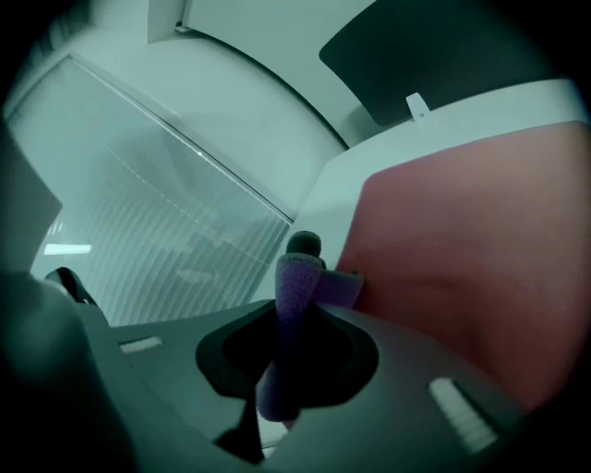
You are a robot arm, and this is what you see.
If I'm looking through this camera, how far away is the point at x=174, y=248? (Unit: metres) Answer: about 0.263 metres
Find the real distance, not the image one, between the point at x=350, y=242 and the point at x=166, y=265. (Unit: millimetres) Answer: about 379 millimetres
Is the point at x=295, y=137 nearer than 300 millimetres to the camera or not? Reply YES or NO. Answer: NO
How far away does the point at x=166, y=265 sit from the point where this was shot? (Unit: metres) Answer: about 0.252 metres
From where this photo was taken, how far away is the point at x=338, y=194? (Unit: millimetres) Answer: about 263 millimetres
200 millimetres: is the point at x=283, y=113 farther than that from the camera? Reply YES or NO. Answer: YES
